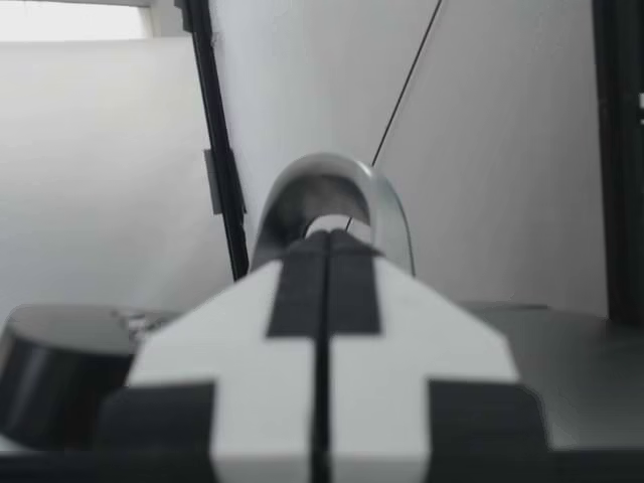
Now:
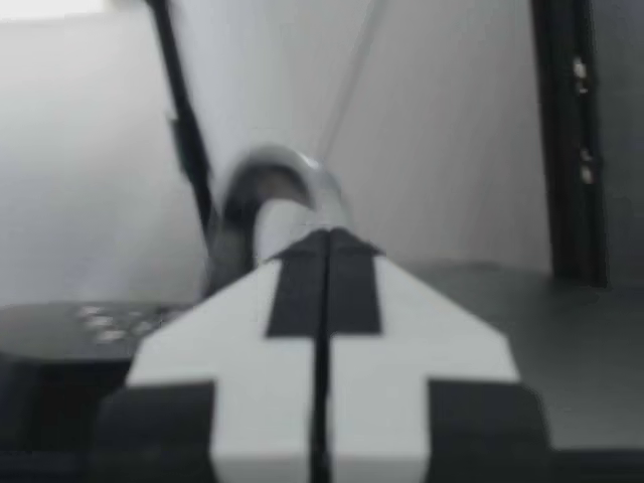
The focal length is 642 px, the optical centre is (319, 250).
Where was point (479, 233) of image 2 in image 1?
[524, 279]
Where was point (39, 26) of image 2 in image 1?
[88, 58]
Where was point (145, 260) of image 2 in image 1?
[172, 294]
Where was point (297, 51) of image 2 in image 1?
[341, 89]
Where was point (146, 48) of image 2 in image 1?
[190, 84]
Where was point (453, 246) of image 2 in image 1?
[495, 291]
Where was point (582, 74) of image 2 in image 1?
out of view
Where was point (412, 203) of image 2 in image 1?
[452, 246]
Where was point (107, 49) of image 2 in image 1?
[151, 83]
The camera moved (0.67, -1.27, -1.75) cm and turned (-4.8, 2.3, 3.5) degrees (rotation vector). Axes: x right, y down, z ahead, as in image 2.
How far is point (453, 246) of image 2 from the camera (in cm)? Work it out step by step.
In image 1: (495, 291)
Lens distortion: small
With the camera's turn undone = (495, 291) rotated by (4.8, -2.3, -3.5) degrees = (468, 227)
Disparity in y = 227 - 246 = -19 px
Pixels from centre = 227 - 250 = -23 px
Depth = (focal length × move down - pixels from centre × move ahead) / disparity = (642 × (-1.27) - (-23) × (-1.75)) / (-19) = (-815.34 - 40.25) / (-19) = -855.59 / (-19) = 45.0 cm
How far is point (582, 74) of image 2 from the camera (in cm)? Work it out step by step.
In image 1: out of view, so can't triangulate
Estimated depth ≈ 29.8 cm
